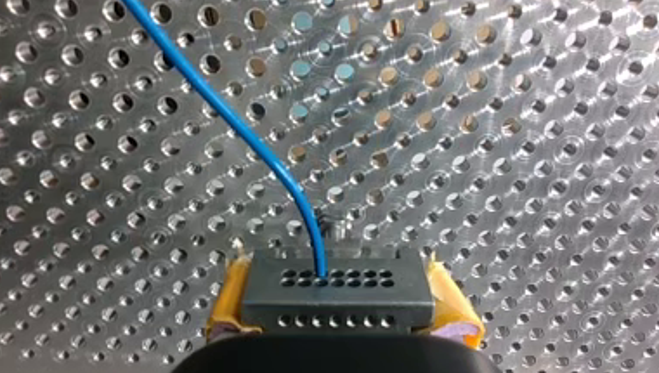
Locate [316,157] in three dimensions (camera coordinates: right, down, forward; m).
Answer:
(-0.007, -0.016, 0.284)

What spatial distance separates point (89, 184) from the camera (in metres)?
0.287

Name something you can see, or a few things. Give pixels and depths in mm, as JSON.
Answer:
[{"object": "dark grey connector", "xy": [337, 294], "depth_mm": 113}]

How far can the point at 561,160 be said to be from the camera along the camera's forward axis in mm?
283

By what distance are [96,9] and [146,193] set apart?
9.5 centimetres

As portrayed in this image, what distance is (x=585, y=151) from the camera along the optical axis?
28.2cm

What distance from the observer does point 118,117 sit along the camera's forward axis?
0.275 m

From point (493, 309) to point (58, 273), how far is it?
24.3cm

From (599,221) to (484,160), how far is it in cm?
7.1

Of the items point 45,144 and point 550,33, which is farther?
point 45,144

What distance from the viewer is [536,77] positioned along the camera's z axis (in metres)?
0.269

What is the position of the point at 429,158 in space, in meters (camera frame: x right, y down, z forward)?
(0.054, -0.015, 0.282)

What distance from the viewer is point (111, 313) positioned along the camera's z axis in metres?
0.292

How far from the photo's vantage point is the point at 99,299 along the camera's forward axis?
0.288 m

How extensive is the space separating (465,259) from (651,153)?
0.114 metres

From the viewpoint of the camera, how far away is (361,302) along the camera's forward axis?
110 millimetres

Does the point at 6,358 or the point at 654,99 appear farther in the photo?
the point at 6,358

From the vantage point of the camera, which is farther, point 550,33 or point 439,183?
point 439,183
